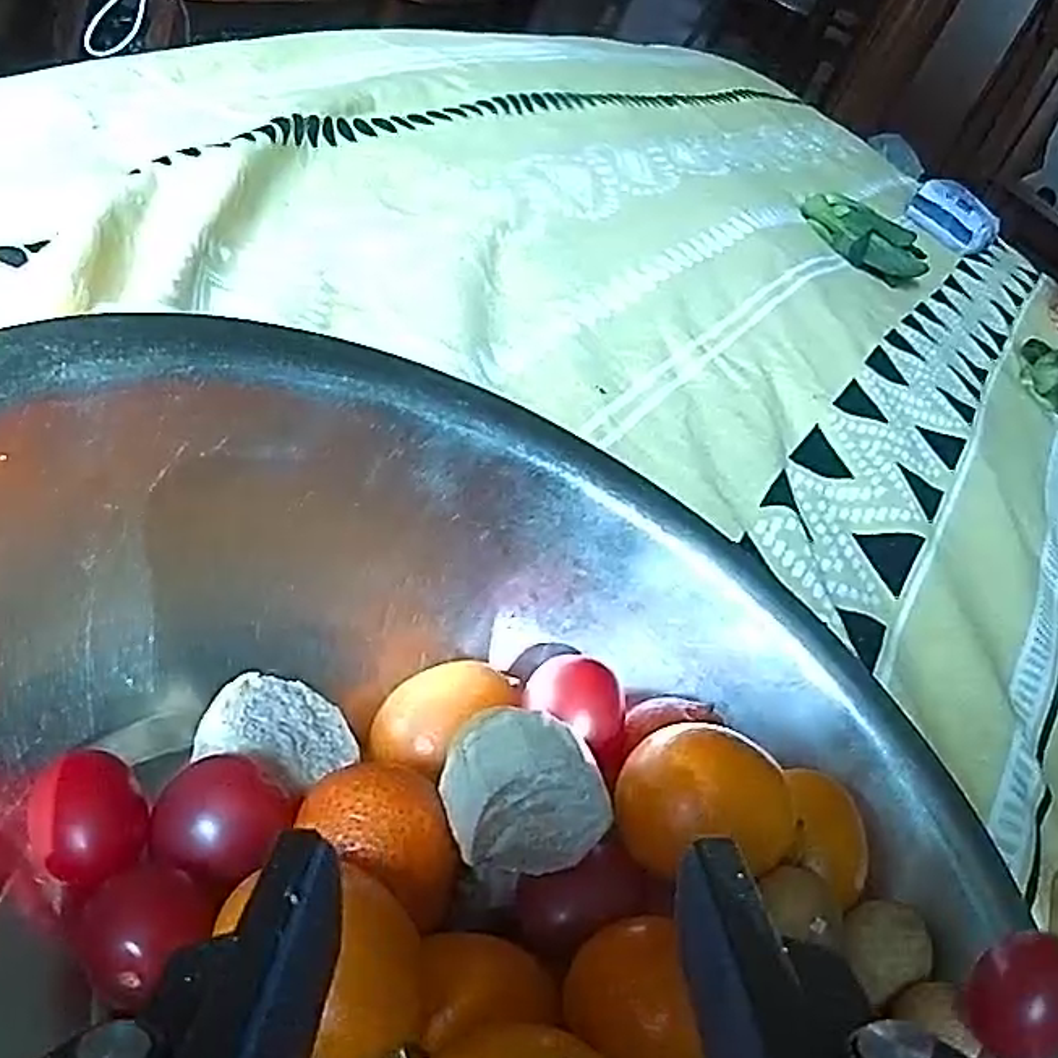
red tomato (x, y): (x=1028, y=995)
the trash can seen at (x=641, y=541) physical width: not visible
